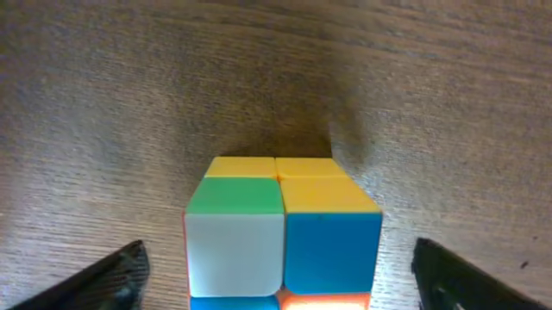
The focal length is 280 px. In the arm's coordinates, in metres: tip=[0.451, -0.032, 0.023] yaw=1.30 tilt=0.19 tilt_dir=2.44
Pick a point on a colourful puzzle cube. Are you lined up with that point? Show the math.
Colourful puzzle cube: pixel (283, 228)
Where the gripper would land: (272, 256)
Error right in the image ≈ 0.001 m
Error up in the image ≈ 0.022 m
Image right, in the arm's axes = (cos(yaw), sin(yaw)) = (cos(1.30), sin(1.30)) = (0.267, 0.964)
Image up, in the arm's axes = (-sin(yaw), cos(yaw)) = (-0.964, 0.267)
Move = error right · image right + error up · image up = 0.001 · (0.267, 0.964) + 0.022 · (-0.964, 0.267) = (-0.021, 0.007) m
Target = tip + move = (0.451, -0.032) + (-0.021, 0.007) = (0.430, -0.025) m
Distance to move = √((-0.021)² + 0.007²) = 0.022 m
Lined up (within 0.02 m)? 0.022 ≥ 0.02, so no
